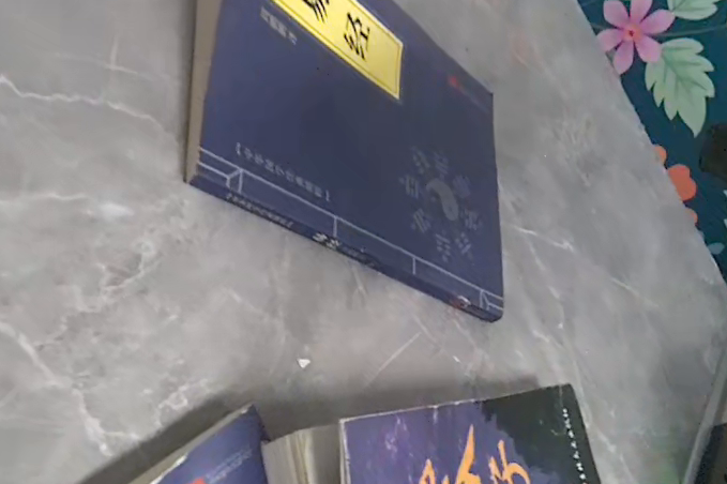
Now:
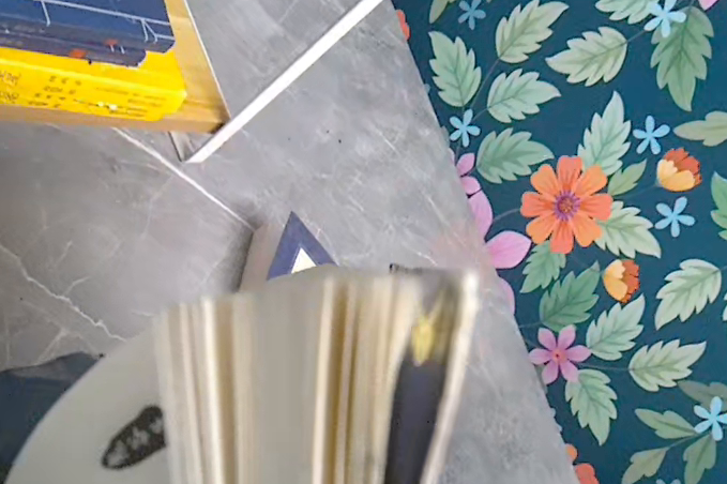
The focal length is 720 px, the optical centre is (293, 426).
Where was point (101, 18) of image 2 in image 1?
out of view
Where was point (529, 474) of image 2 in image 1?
[614, 188]
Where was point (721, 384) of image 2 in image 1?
out of view
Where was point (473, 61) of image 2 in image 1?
out of view
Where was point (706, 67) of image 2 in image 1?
out of view
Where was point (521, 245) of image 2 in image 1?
out of view
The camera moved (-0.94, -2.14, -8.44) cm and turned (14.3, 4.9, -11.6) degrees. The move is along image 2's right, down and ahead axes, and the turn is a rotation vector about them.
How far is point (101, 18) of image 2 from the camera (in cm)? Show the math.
Match in image 1: out of view, so can't triangulate
Depth by eye ~ 27.6 cm
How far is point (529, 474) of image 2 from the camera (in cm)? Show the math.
Match in image 1: (614, 188)
Lens distortion: small, but non-square pixels can throw off triangulation
Depth by eye ~ 64.4 cm
